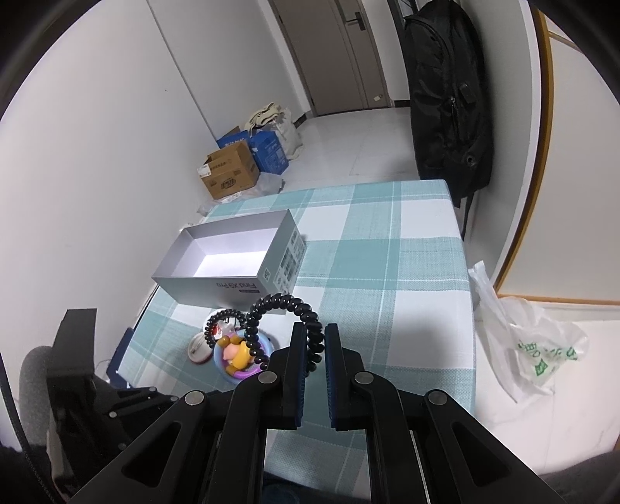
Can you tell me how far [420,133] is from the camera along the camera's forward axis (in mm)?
399

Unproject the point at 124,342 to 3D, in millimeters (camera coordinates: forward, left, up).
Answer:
(731, 805, -312)

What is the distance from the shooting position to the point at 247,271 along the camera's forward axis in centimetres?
30.0

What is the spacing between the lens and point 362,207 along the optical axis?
1.047ft

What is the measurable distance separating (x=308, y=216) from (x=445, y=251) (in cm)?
19.8

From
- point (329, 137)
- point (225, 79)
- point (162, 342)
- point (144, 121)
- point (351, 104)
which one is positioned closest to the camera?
point (162, 342)

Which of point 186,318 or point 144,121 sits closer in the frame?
point 186,318

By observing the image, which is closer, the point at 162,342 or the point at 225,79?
the point at 162,342

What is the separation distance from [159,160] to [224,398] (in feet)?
4.108

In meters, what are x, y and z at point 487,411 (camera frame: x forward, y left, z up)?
(0.364, -0.391, -0.326)

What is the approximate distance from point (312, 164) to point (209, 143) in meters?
0.661

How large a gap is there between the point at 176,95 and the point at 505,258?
1535 mm

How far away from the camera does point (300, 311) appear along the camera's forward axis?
0.407ft

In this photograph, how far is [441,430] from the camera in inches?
1.83

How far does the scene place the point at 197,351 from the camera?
9.38 inches

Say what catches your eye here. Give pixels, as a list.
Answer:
- black coil hair tie (285, 325)

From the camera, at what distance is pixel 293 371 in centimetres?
7.9

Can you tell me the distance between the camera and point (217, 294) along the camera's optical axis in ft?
0.789
